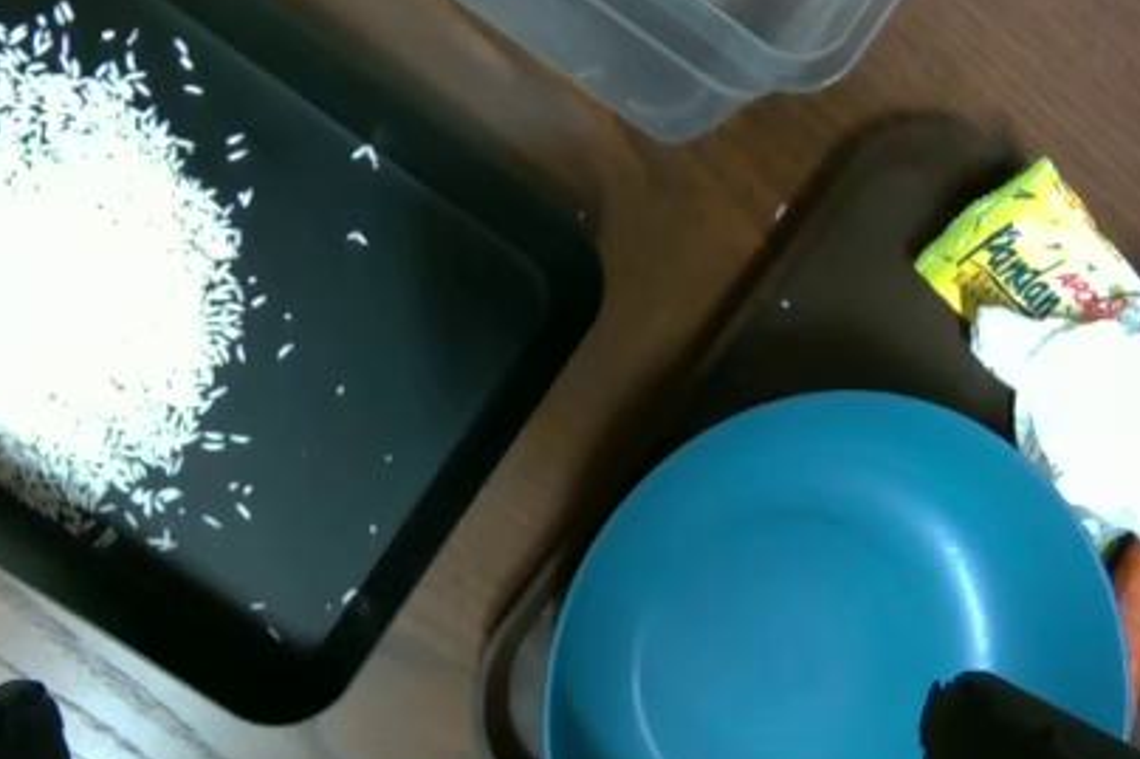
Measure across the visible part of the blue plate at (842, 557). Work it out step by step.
Real size ≈ 19.3 cm
Edges: (553, 652), (1120, 646)
Apparent size = √((1120 - 553)² + (652 - 646)²) = 567 px
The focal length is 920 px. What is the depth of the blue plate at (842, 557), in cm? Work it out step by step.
Depth = focal length · real size / apparent size = 920 · 19.3 / 567 = 31.3 cm
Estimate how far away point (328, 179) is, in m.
0.321
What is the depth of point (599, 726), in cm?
32.0
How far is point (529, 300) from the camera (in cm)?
33.0
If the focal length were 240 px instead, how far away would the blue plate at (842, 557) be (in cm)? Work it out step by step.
Depth = focal length · real size / apparent size = 240 · 19.3 / 567 = 8.2 cm
